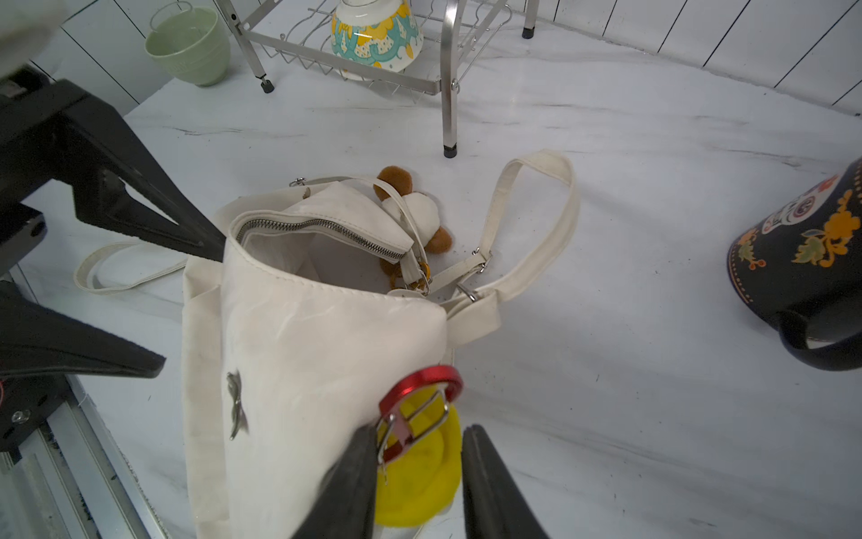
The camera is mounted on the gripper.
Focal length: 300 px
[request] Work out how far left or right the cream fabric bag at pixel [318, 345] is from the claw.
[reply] 3.5 centimeters to the left
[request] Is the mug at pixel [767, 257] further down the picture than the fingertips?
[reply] no
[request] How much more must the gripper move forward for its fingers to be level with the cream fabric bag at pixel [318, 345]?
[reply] about 2.0 centimeters
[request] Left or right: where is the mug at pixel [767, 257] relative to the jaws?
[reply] right
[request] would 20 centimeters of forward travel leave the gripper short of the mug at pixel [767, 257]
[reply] no
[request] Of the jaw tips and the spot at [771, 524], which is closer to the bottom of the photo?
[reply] the spot at [771, 524]
